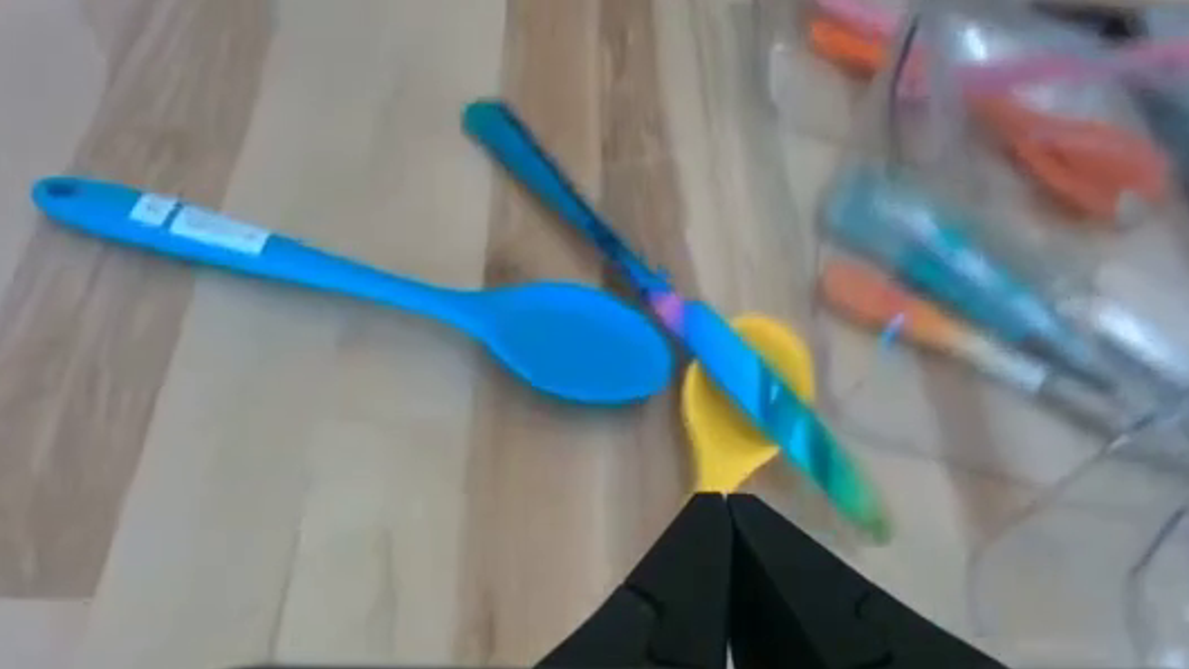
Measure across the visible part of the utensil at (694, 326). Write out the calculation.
True size ≈ 22.5 cm
Opposite edges: (476, 104), (887, 522)
Size in pixels = √((887 − 476)² + (522 − 104)²) = 586 px
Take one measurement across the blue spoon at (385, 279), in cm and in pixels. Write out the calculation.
True size ≈ 19.3 cm
Opposite edges: (79, 177), (669, 374)
Size in pixels = √((669 − 79)² + (374 − 177)²) = 622 px
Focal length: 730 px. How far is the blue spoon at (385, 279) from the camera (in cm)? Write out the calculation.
Depth = focal length × true size / size in pixels = 730 × 19.3 / 622 = 22.7 cm
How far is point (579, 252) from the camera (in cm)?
27.8
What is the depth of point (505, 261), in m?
0.266
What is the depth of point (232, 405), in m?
0.213
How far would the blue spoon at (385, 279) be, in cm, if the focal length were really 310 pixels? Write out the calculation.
Depth = focal length × true size / size in pixels = 310 × 19.3 / 622 = 9.6 cm
